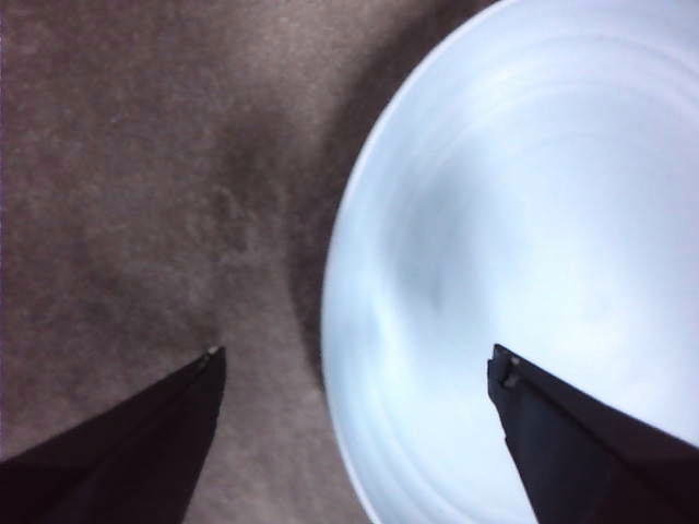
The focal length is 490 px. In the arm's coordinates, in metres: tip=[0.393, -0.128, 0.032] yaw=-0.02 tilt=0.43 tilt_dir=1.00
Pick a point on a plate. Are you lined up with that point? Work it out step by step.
Plate: pixel (518, 213)
Spot straight below the gripper: (345, 353)
Gap right in the picture ≈ 0.057 m
Gap up in the picture ≈ 0.043 m
Picture right, in the arm's axes = (cos(yaw), sin(yaw)) = (cos(-0.02), sin(-0.02)) = (1.000, -0.020)
Picture up, in the arm's axes = (-sin(yaw), cos(yaw)) = (0.020, 1.000)
Move = gap right · picture right + gap up · picture up = 0.057 · (1.000, -0.020) + 0.043 · (0.020, 1.000) = (0.058, 0.042) m
Target = tip + move = (0.393, -0.128) + (0.058, 0.042) = (0.451, -0.086) m
Length of the move = √(0.058² + 0.042²) = 0.072 m
Lined up (within 0.02 m)? 0.072 ≥ 0.02, so no
